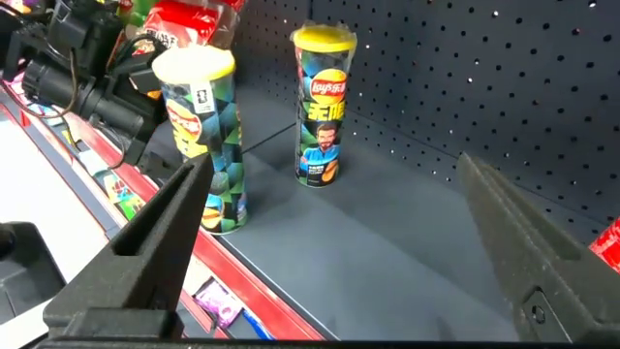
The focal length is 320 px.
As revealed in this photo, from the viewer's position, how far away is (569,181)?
37.3 centimetres

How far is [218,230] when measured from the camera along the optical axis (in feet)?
1.275

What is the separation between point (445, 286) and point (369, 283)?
0.085 metres

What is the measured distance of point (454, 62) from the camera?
1.285ft

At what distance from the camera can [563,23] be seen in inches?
12.19

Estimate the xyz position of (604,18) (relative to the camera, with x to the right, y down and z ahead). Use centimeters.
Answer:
(26.9, -14.4, 29.1)

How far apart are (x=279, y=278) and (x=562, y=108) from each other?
0.358 m

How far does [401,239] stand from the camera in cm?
40.3

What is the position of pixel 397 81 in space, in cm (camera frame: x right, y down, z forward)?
(12.7, -13.5, 45.5)

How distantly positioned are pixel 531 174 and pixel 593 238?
0.103m

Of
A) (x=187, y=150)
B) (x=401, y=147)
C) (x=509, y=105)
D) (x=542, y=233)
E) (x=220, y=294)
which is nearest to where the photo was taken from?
(x=542, y=233)

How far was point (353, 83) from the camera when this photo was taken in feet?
1.671

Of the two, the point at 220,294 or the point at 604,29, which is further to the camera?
the point at 220,294

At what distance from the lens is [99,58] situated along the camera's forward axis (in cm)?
34.7

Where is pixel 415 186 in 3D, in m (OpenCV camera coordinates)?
(0.160, 0.016, 0.480)

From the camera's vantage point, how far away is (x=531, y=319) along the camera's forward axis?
0.286 feet

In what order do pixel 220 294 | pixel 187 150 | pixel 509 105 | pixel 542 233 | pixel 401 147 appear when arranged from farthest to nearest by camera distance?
pixel 220 294
pixel 401 147
pixel 509 105
pixel 187 150
pixel 542 233

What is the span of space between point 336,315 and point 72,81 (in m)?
0.386

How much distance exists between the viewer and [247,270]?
0.363 meters

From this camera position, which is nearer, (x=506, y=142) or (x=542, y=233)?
(x=542, y=233)

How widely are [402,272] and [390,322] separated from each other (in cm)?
6.3

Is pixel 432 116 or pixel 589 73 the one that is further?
pixel 432 116

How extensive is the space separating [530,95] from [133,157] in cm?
47.1
